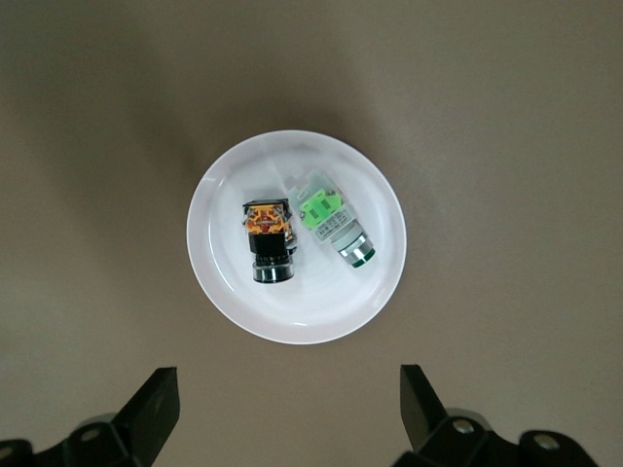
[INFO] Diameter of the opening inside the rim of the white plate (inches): 6.9 inches
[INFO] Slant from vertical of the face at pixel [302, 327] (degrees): 65°
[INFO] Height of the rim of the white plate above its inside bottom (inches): 0.5 inches
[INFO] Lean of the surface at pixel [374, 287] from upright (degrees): 68°
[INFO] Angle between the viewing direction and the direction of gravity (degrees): 16°
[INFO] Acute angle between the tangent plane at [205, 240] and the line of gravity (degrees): 62°
